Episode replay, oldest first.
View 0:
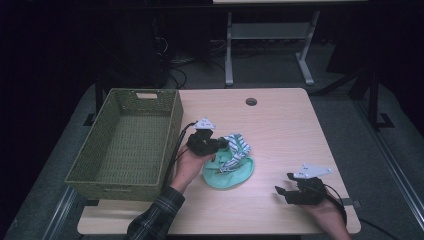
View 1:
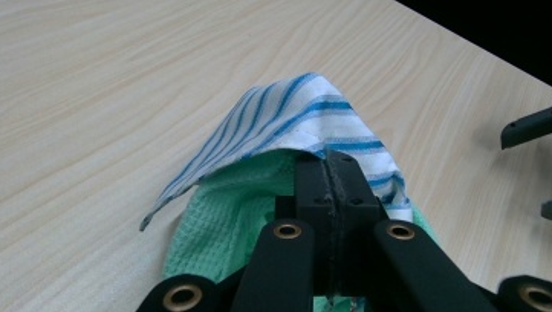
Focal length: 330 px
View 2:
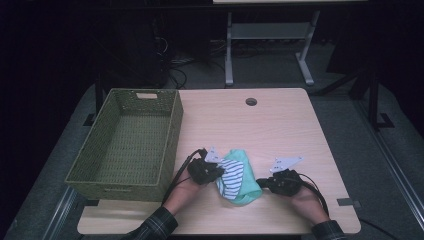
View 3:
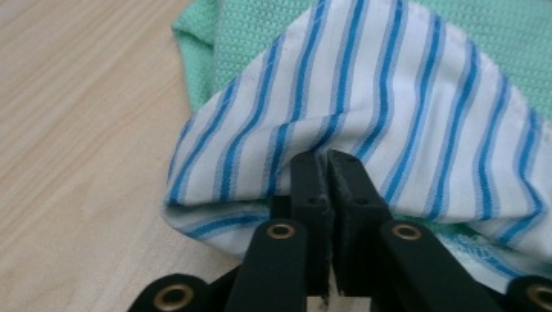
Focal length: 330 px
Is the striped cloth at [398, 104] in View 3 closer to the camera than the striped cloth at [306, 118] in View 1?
yes
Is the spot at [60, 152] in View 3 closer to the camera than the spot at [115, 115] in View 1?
yes
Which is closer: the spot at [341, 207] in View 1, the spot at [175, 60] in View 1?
spot at [341, 207] in View 1
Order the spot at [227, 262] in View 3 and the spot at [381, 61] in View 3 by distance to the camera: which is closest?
spot at [381, 61] in View 3
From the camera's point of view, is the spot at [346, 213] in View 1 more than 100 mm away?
no
